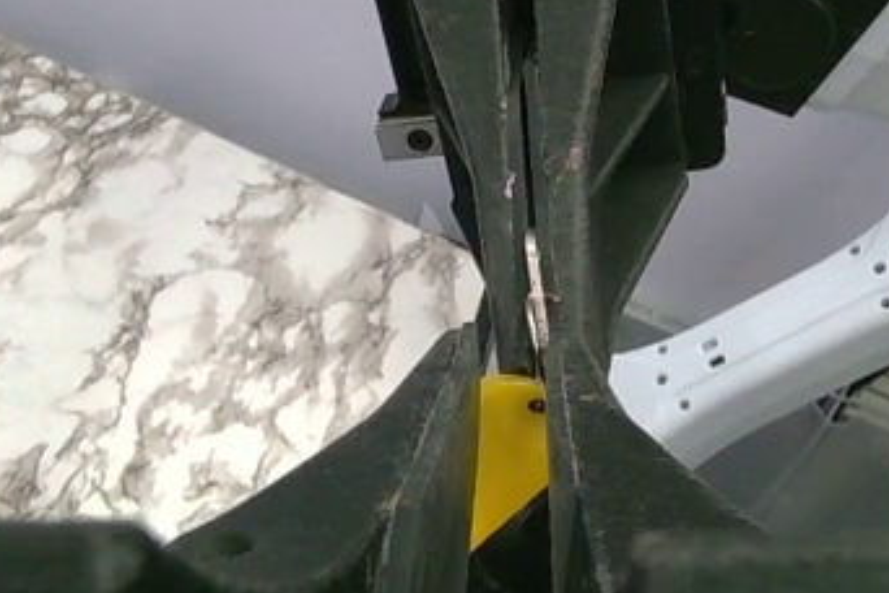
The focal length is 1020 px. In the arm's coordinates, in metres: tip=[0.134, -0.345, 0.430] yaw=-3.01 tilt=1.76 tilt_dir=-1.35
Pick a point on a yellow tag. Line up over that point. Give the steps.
Yellow tag: at (510, 477)
Where the gripper would land: (495, 386)
Error right in the image ≈ 0.009 m
Error up in the image ≈ -0.003 m
Image right, in the arm's axes = (cos(yaw), sin(yaw)) = (cos(-3.01), sin(-3.01)) = (-0.991, -0.131)
Image up, in the arm's axes = (-sin(yaw), cos(yaw)) = (0.131, -0.991)
Move = error right × image right + error up × image up = 0.009 × (-0.991, -0.131) + (-0.003) × (0.131, -0.991) = (-0.009, 0.002) m
New position = tip + move = (0.134, -0.345) + (-0.009, 0.002) = (0.125, -0.343) m
Distance to move = √((-0.009)² + 0.002²) = 0.009 m
Already lined up (within 0.02 m)? 0.009 < 0.02, so yes
